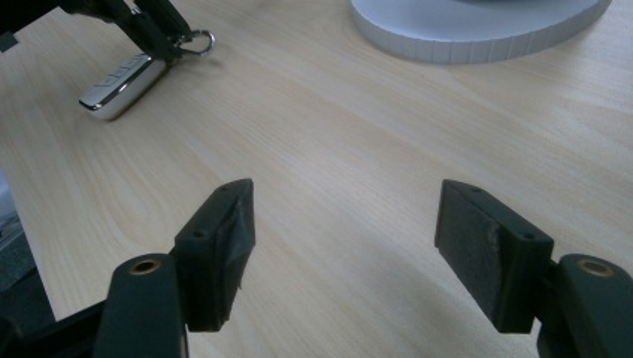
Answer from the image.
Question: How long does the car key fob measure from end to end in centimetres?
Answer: 6.0

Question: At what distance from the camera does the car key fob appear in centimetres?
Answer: 23.4

